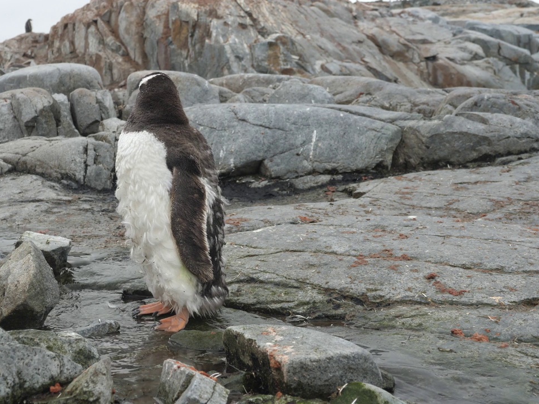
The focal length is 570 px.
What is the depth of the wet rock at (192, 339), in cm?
382.0
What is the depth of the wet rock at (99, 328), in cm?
394.1
